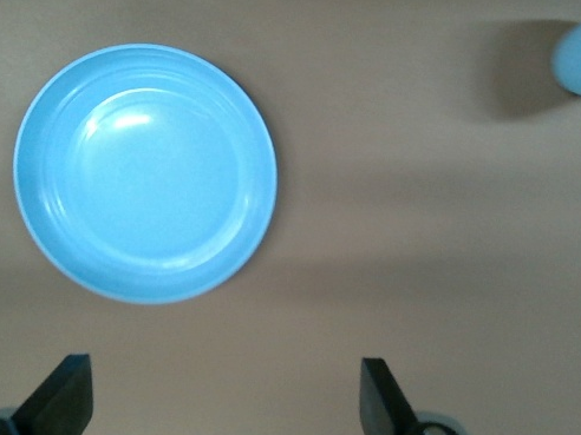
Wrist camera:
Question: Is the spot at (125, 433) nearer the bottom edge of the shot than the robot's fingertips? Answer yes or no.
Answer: Yes.

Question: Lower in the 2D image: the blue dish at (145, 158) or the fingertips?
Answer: The fingertips.

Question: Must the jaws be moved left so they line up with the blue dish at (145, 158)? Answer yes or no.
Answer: yes

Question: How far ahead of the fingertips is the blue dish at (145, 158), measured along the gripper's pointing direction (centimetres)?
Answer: Approx. 20.9 cm.

